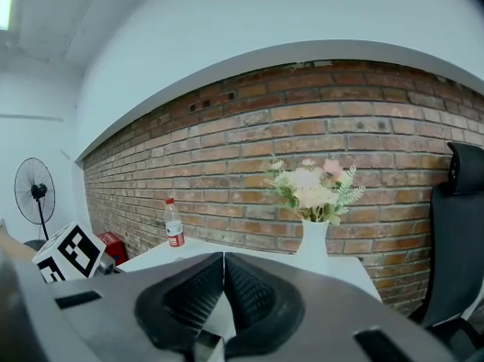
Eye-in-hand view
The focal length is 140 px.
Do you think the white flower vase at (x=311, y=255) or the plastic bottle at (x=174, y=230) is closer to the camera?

the white flower vase

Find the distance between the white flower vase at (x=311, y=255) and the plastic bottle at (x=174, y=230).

0.443 meters

